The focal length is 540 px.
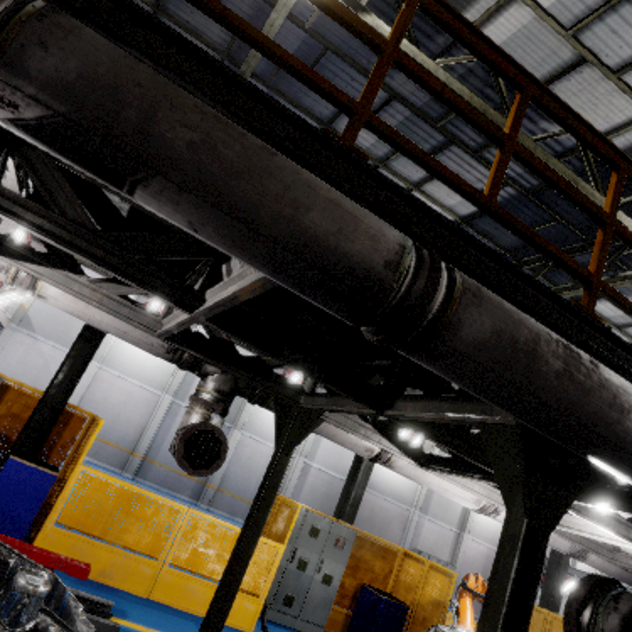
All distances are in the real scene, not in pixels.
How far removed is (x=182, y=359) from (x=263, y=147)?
4.77m

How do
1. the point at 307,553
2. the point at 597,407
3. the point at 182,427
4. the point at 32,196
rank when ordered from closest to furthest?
the point at 597,407, the point at 32,196, the point at 182,427, the point at 307,553

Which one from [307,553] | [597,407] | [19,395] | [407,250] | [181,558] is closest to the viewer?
[407,250]

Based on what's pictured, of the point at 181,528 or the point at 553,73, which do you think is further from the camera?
the point at 181,528

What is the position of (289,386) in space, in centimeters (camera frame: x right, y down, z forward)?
(-35, 88, 690)

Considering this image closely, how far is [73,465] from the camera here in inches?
384

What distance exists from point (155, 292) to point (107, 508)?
6.19m

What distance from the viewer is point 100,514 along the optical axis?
905cm

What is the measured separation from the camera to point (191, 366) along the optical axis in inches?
261

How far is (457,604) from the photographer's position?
8.65 metres

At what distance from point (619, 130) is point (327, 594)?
10480 mm

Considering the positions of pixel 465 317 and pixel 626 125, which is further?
pixel 626 125

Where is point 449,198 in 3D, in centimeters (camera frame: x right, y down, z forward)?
(288, -258, 1157)

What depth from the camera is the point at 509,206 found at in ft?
36.2

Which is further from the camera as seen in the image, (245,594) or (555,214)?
(555,214)

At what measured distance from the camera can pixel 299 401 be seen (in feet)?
22.9

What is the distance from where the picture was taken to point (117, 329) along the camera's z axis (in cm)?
631

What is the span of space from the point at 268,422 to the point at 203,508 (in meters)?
5.33

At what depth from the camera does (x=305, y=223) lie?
2.17 metres

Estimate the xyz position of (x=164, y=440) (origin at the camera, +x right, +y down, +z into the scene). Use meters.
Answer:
(-7.51, 6.09, 27.06)

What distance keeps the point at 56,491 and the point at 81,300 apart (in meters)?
5.68

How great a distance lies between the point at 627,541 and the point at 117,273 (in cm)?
625

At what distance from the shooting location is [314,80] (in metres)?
2.89
